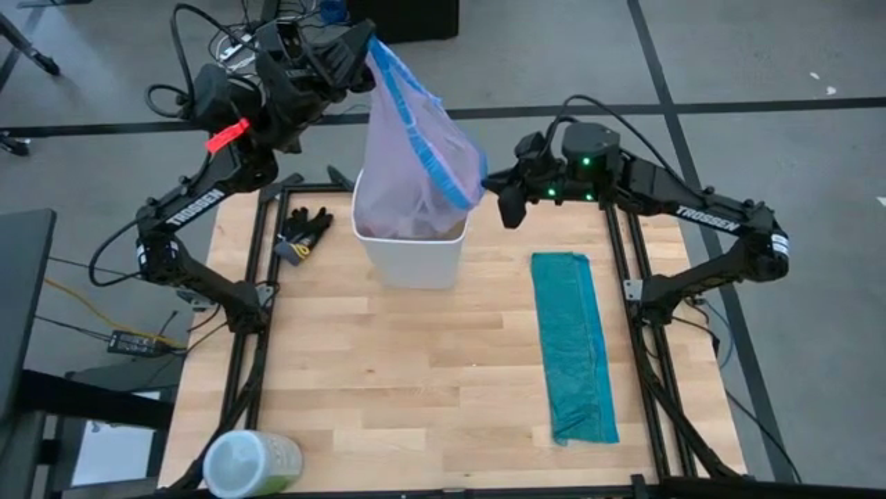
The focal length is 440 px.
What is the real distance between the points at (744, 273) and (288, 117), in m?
0.724
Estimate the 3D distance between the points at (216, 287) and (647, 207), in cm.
74.5
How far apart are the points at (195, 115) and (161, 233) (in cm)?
21.5
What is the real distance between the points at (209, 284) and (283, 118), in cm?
40.5
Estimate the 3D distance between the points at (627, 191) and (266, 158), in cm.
50.0
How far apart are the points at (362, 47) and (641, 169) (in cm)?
42.2
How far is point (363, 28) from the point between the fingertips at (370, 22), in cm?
1.0
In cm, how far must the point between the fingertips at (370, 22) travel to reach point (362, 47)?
2.7
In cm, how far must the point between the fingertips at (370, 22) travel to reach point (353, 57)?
4.1
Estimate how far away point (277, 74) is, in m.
0.441
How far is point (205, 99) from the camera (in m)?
0.480
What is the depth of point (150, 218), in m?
0.613
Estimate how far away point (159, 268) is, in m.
0.657
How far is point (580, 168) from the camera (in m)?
0.621
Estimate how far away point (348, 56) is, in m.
0.490
